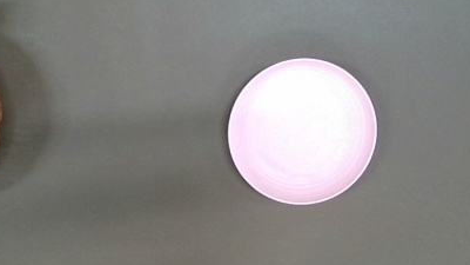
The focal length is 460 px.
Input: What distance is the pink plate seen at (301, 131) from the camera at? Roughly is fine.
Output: Approximately 0.62 m.
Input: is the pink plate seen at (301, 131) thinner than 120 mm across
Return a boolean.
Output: False
